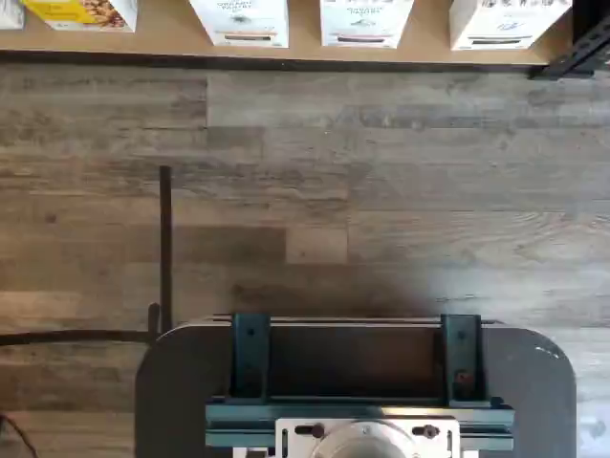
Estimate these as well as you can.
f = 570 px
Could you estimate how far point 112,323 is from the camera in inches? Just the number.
39.5
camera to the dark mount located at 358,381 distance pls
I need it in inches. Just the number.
25.1
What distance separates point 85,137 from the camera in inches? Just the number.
40.0
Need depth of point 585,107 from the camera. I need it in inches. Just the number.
38.9
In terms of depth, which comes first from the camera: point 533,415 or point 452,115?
point 533,415
